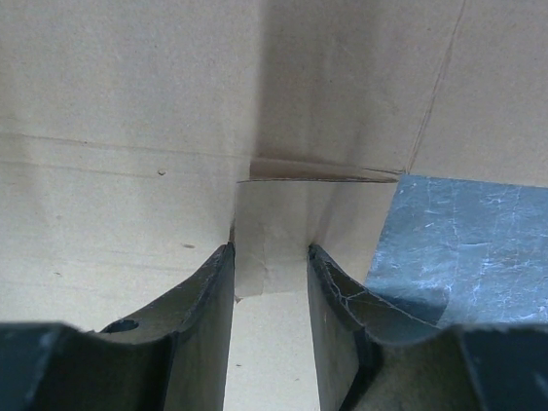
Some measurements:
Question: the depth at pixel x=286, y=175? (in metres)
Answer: about 0.13 m

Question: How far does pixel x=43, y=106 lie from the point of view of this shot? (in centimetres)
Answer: about 12 cm

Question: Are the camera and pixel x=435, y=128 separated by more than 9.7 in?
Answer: no

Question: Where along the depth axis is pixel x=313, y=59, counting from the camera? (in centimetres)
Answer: about 11 cm

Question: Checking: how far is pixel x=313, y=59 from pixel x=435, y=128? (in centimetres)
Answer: about 5 cm

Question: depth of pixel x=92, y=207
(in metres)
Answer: about 0.15 m

